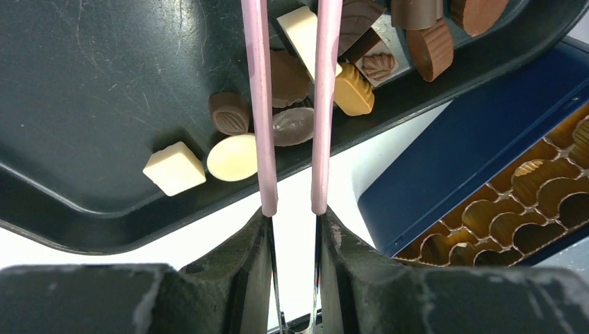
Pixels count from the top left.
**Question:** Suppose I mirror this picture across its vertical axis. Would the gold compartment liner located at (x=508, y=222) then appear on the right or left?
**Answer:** left

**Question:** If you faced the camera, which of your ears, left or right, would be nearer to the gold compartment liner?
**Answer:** left

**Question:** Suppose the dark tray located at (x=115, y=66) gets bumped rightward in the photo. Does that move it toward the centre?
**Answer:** yes

